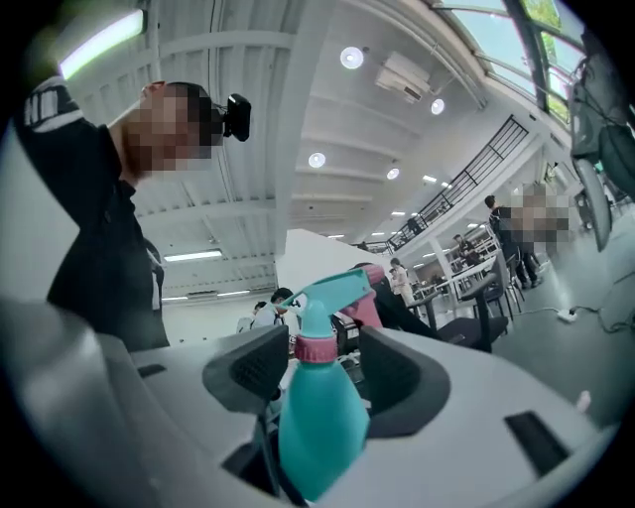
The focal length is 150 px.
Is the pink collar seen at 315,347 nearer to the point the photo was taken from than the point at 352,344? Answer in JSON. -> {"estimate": true}
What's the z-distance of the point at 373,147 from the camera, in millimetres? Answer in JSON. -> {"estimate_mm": 4719}
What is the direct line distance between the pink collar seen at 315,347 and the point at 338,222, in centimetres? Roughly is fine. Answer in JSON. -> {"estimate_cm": 789}
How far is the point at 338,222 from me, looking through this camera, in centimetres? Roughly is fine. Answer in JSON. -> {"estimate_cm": 776}
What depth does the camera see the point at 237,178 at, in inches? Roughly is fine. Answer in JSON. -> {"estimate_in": 64}
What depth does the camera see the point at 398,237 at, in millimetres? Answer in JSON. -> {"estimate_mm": 6748}
